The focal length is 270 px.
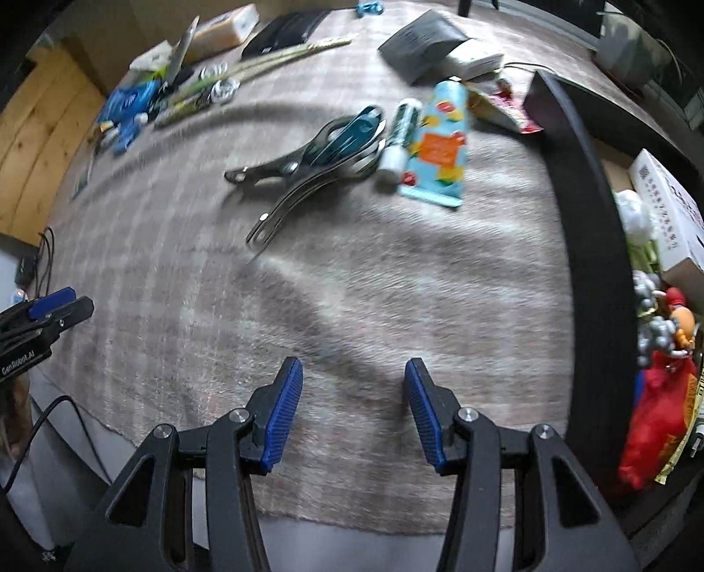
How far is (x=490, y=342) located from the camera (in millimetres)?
122

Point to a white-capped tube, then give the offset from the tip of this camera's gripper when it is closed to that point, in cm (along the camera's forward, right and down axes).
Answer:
(398, 133), offset (1.7, 2.6, -13.4)

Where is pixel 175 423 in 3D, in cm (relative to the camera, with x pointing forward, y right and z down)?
(12.9, -11.4, 8.4)

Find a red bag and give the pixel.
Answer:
[660,417]

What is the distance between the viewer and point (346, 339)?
0.427ft

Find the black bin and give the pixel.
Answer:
(590, 246)

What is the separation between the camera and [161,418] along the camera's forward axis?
0.131 metres

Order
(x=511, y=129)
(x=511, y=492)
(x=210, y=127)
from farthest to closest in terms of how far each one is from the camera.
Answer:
1. (x=210, y=127)
2. (x=511, y=129)
3. (x=511, y=492)

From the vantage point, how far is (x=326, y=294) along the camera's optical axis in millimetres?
136

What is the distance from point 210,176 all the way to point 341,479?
21.2 centimetres

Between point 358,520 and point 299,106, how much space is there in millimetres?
279

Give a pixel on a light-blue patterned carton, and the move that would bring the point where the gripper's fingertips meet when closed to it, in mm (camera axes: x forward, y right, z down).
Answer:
[440, 149], offset (17, 52, -125)

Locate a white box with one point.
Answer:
[669, 211]

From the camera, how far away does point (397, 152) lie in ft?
0.470

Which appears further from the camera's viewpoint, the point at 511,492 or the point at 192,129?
the point at 192,129

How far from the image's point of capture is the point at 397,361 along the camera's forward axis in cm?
12.6

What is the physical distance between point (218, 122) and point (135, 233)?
118 millimetres

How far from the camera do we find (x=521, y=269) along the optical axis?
128mm

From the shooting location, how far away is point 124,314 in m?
0.150

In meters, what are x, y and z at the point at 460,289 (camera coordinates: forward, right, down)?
(0.130, 0.053, -0.001)

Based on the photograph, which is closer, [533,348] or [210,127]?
[533,348]

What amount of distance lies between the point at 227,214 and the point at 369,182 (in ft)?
0.299
